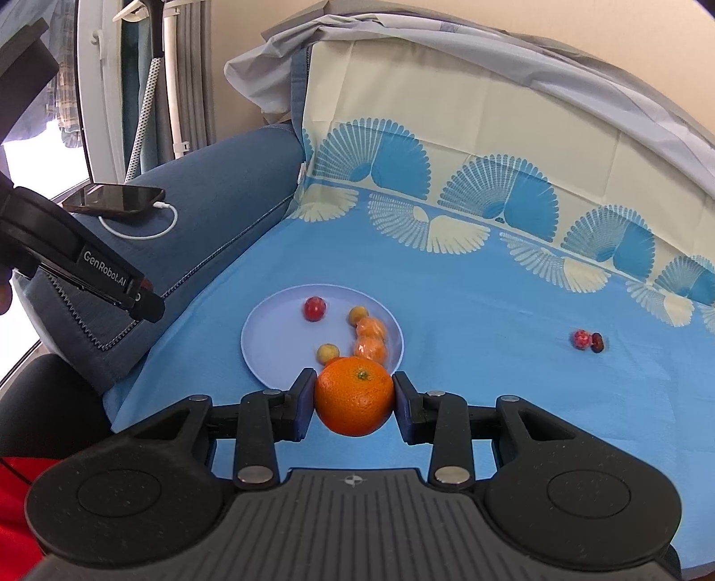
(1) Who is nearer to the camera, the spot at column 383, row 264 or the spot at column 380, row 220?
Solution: spot at column 383, row 264
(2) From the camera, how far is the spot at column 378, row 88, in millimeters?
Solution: 621
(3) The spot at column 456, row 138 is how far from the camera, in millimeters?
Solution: 626
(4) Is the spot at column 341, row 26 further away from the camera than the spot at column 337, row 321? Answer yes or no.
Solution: Yes.
